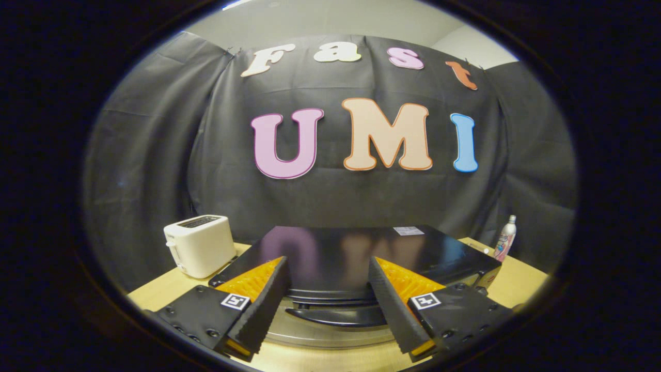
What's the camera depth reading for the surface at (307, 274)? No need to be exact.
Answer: About 160 millimeters.
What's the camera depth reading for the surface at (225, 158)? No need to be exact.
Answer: About 573 millimeters.
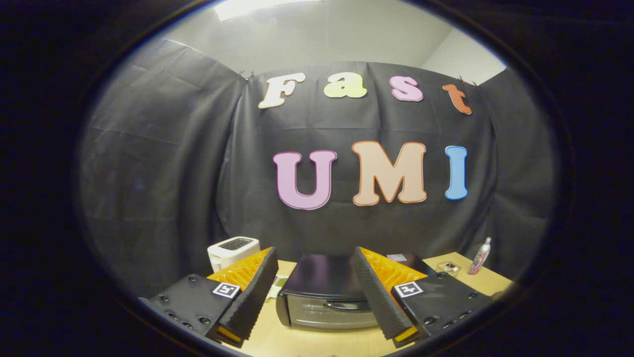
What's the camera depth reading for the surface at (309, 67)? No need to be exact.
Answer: About 750 millimeters.
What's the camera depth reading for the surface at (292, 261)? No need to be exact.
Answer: About 696 millimeters.
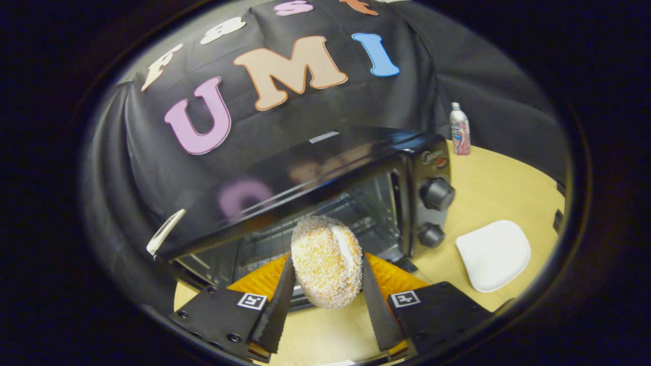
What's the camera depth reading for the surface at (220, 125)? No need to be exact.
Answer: About 436 millimeters.
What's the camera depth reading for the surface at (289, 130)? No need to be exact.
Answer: About 517 millimeters.
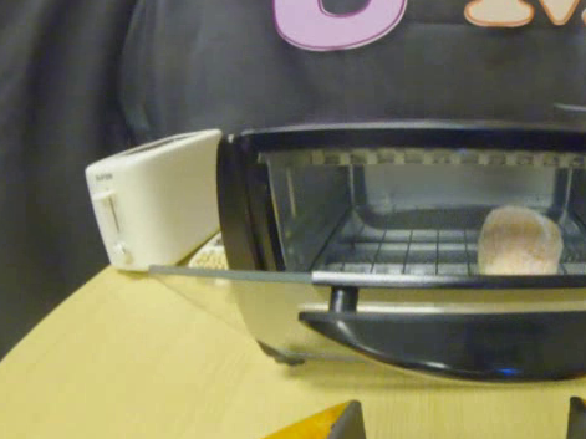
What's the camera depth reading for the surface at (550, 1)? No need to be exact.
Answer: About 479 millimeters.
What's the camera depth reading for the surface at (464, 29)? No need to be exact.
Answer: About 557 millimeters.
